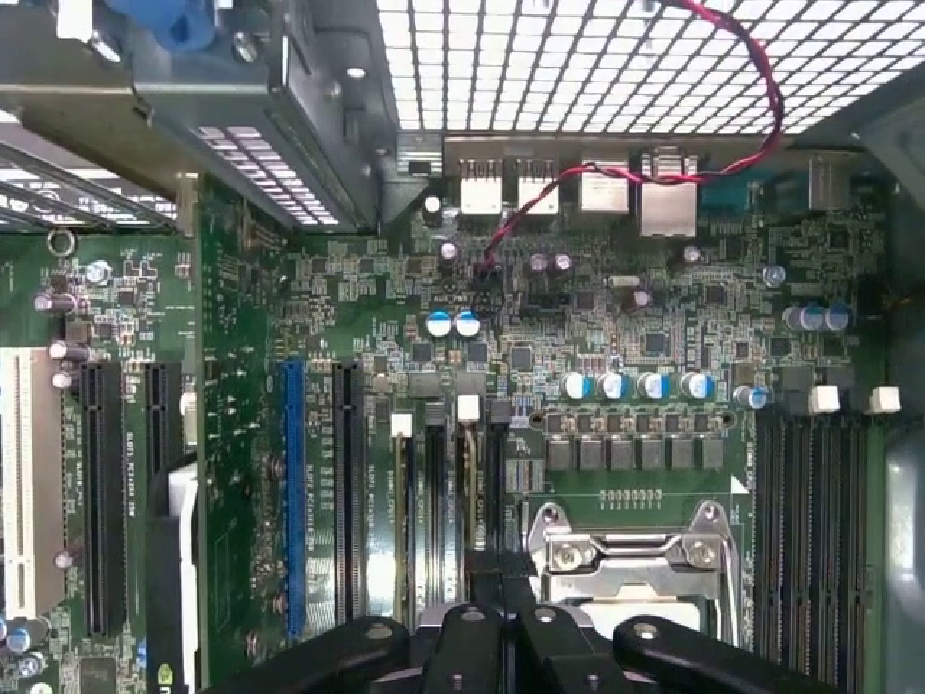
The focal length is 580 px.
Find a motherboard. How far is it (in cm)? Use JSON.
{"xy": [386, 411], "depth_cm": 19.3}
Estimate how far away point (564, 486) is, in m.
0.196
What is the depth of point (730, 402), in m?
0.197
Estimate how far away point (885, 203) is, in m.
0.198
